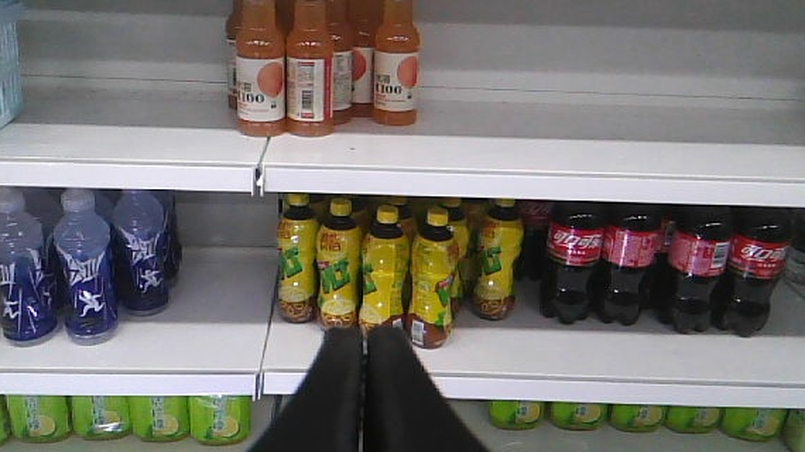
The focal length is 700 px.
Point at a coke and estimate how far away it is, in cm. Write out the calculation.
Location: (760, 239)
Edge pixels: (727, 264), (778, 277)
Size in the image = sqrt((778 - 727)^2 + (277 - 264)^2) = 53 px
True size: about 7.4 cm
Depth = focal length * true size / size in the image = 700 * 7.4 / 53 = 97.7 cm
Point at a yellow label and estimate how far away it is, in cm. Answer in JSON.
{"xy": [297, 236], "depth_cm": 100.5}
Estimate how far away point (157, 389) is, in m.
0.95
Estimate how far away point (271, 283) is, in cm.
117.4
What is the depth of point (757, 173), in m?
0.87
